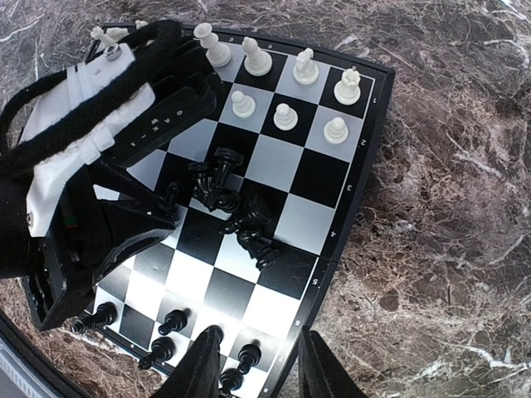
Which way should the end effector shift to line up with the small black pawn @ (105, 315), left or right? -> Left
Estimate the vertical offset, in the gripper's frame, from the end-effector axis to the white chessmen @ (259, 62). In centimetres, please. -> Up: 9.4 centimetres
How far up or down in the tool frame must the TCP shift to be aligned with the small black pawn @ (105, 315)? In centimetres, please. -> Down: 8.5 centimetres
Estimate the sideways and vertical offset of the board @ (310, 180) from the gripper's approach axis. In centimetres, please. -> Right: 3.3 centimetres, up: 2.0 centimetres
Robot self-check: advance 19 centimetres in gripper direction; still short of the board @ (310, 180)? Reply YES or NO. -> NO
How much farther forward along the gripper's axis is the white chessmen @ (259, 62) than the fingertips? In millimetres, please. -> About 140 millimetres
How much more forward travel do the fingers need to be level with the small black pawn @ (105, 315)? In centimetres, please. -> About 7.6 centimetres
